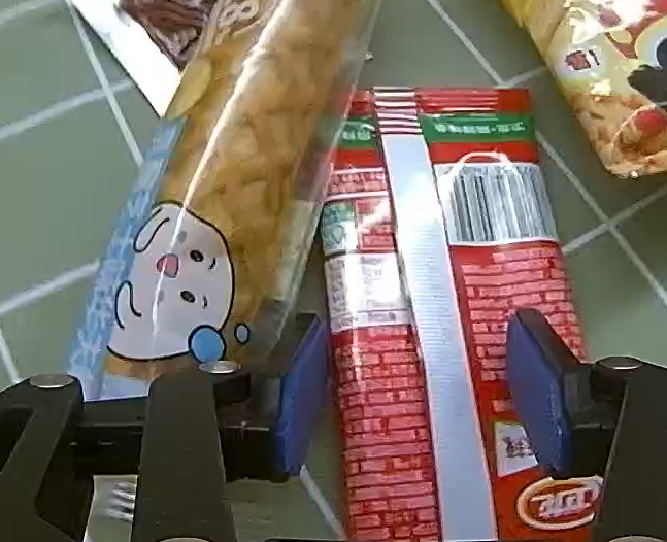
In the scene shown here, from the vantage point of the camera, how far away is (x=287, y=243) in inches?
6.36

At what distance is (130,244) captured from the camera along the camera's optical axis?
157mm

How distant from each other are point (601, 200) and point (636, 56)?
0.040 metres

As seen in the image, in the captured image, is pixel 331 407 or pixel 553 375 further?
pixel 331 407

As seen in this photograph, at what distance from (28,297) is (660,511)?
15.4 centimetres

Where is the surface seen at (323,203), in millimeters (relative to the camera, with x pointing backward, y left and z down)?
(-175, 2, -15)

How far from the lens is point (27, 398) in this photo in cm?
9.3

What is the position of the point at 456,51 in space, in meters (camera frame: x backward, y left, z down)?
(-0.218, -0.036, -0.064)

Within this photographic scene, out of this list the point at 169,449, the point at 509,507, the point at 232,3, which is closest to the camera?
the point at 169,449

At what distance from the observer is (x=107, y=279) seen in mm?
159

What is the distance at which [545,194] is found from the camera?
190 mm

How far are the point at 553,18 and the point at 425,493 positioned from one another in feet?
0.411

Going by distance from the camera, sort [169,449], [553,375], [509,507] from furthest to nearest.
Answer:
[509,507] > [553,375] > [169,449]

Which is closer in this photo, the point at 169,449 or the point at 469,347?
the point at 169,449

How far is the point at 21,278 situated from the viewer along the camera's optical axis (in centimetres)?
18.1

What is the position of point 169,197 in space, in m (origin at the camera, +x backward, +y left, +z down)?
(-0.158, 0.034, -0.015)

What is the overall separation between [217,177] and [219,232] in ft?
0.040

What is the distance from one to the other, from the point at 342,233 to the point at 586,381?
85mm

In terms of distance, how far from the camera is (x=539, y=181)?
19.1 cm

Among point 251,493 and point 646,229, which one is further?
point 646,229

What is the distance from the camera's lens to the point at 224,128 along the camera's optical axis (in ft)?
0.533

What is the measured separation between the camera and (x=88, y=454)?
0.093 m

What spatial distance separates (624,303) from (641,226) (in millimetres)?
24
